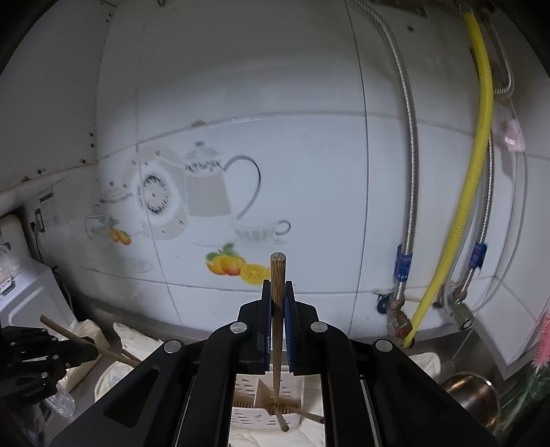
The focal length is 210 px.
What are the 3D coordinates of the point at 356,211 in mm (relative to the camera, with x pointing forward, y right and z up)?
(256, 105, 28)

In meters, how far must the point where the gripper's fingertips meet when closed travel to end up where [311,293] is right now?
0.197

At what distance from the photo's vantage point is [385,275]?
0.922 ft

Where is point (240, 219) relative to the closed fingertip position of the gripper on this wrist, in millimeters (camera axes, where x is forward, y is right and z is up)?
(154, -47, 55)

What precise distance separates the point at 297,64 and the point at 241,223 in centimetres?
22.4

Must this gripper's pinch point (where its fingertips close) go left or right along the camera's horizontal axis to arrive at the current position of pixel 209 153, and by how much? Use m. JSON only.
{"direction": "left", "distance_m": 0.086}

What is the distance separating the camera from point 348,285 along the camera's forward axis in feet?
0.974

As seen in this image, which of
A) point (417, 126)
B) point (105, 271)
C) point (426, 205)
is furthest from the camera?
point (105, 271)

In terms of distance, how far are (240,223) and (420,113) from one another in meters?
0.290

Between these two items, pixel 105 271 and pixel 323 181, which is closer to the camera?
pixel 323 181

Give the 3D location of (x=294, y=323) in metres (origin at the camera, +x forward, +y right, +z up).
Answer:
(0.088, 0.009, -0.040)

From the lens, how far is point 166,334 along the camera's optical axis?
36.9 cm

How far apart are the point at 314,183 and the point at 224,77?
0.186m

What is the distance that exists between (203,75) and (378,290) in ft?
1.317

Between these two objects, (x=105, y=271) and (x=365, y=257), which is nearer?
(x=365, y=257)

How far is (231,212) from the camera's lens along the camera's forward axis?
0.280m

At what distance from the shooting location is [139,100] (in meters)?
0.234

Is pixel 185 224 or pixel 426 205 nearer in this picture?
pixel 426 205

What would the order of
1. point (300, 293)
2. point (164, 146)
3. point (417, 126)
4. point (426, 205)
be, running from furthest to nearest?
point (300, 293)
point (164, 146)
point (426, 205)
point (417, 126)

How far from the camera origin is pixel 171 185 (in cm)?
27.8

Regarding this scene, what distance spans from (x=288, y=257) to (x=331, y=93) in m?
0.223

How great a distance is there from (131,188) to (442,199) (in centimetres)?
47.9

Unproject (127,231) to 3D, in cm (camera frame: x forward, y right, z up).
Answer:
(32.3, -27.1, 0.4)

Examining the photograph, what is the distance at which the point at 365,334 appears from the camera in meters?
0.330

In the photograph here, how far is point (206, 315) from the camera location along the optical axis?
36.3 cm

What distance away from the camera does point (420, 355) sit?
0.296 metres

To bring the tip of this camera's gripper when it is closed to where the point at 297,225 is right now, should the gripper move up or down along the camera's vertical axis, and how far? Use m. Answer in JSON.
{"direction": "up", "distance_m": 0.048}
